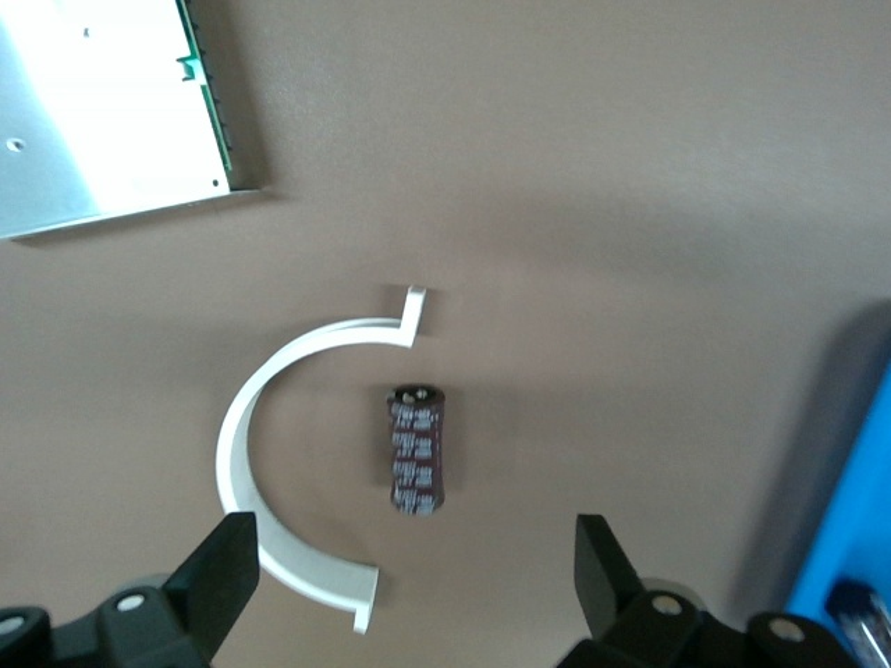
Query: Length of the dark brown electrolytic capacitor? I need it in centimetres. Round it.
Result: approx. 7 centimeters
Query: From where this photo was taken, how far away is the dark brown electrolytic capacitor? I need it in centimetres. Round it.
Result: approx. 26 centimeters
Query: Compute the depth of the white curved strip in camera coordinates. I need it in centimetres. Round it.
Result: approx. 30 centimeters
